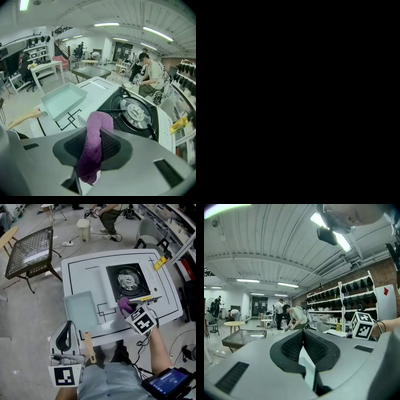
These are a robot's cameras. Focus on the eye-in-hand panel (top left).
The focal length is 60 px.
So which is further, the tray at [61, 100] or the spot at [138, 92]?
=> The spot at [138, 92].
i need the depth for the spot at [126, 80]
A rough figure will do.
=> 2.9 m.
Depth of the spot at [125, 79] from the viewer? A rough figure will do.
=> 3.0 m.
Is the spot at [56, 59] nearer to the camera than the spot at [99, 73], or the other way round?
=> The spot at [99, 73].
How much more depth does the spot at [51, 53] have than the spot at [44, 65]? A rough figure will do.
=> 0.9 m.
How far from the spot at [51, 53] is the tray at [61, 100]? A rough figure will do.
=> 3.6 m.
